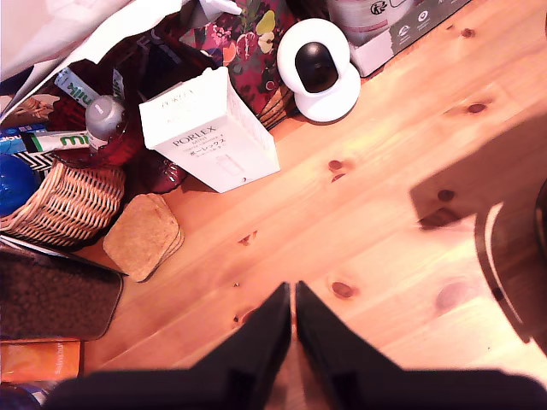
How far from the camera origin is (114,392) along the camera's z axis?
0.180ft

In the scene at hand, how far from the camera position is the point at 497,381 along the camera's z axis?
0.054 m

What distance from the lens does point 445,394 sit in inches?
2.06

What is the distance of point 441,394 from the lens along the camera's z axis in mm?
52

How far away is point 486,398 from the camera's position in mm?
51

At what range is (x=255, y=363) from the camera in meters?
0.082

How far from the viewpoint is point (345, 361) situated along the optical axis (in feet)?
0.267

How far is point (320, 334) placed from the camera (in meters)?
0.094

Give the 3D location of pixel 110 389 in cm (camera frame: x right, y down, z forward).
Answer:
(-2.4, 2.7, 5.5)
